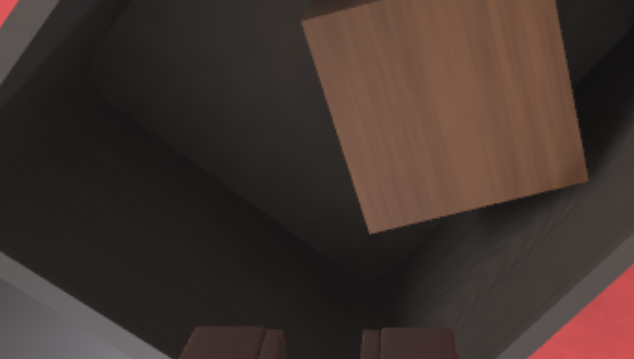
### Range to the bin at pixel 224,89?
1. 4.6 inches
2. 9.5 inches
2

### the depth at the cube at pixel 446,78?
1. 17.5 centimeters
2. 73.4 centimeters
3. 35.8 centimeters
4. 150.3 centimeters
1

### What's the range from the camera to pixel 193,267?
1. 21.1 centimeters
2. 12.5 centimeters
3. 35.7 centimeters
1

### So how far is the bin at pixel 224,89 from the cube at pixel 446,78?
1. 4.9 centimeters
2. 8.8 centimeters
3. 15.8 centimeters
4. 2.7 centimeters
2

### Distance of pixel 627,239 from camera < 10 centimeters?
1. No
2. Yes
1

